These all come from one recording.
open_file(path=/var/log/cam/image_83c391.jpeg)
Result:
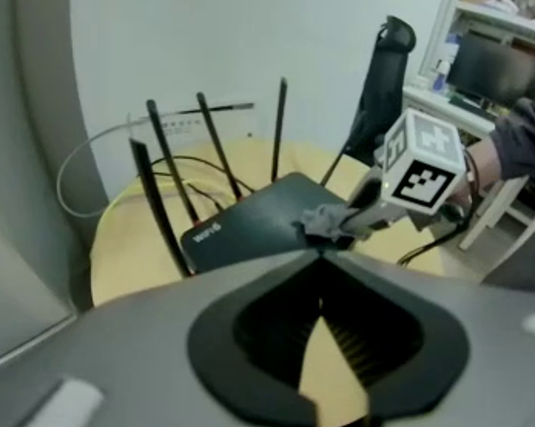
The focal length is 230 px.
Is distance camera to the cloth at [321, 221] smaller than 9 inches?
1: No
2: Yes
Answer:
1: No
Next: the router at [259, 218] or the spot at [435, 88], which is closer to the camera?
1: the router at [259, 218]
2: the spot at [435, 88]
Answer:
1: the router at [259, 218]
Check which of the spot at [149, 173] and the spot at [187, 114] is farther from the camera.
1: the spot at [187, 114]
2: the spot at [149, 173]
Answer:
1: the spot at [187, 114]
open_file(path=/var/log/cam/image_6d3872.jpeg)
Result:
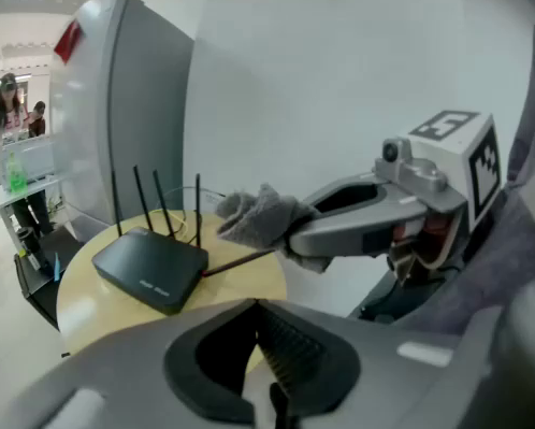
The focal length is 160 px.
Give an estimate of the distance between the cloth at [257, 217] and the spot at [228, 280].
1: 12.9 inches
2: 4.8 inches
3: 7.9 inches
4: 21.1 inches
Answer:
1: 12.9 inches
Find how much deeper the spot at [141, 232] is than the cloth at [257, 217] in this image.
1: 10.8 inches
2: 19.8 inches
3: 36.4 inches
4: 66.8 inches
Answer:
1: 10.8 inches
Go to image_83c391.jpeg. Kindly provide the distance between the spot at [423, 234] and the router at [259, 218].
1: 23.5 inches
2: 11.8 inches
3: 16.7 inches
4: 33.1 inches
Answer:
2: 11.8 inches
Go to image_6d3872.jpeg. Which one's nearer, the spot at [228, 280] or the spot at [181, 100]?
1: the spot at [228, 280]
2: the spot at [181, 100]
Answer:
1: the spot at [228, 280]
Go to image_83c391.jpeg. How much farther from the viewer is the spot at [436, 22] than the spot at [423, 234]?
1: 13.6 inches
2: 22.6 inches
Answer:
1: 13.6 inches
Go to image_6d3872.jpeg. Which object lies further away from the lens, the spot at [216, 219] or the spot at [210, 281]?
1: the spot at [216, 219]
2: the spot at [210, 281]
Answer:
1: the spot at [216, 219]
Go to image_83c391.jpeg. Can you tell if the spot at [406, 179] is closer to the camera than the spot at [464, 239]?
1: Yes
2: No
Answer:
1: Yes
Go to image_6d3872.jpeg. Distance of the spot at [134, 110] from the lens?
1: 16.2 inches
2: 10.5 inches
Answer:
1: 16.2 inches
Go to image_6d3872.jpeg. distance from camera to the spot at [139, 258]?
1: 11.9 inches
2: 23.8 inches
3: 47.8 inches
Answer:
1: 11.9 inches
